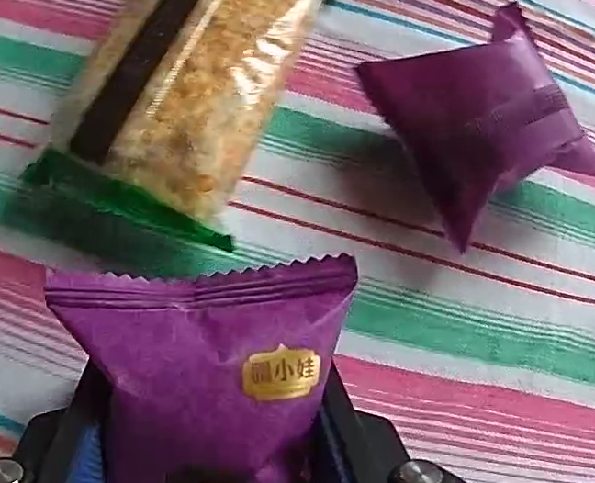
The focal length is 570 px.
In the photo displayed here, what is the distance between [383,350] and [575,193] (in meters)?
0.083

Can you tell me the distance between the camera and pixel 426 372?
0.137 metres

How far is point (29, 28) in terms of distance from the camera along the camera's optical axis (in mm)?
152

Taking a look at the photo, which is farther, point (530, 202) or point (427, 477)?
point (530, 202)

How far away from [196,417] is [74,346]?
5.0cm

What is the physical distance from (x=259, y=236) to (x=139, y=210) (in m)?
0.032

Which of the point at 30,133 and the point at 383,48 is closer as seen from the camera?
the point at 30,133

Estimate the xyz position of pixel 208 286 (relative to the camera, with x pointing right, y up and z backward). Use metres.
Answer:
(-0.016, -0.008, -0.098)

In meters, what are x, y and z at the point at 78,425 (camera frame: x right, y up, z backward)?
(-0.036, -0.032, -0.086)

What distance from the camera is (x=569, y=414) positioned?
13.9 centimetres

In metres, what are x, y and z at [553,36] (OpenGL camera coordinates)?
(0.098, 0.074, -0.186)

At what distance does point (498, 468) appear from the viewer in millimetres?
131

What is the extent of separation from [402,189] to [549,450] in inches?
3.27

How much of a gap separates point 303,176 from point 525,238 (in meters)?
0.068

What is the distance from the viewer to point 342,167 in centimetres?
15.3

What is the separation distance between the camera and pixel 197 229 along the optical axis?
128 mm

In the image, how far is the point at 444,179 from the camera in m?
0.139

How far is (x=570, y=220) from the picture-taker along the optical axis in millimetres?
160

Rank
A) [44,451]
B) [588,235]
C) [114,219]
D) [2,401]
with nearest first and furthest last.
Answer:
[44,451], [2,401], [114,219], [588,235]

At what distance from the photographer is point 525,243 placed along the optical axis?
15.5cm

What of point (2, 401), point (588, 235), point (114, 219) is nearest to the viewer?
point (2, 401)

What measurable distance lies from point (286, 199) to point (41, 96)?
0.076 metres

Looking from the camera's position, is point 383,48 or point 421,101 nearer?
point 421,101
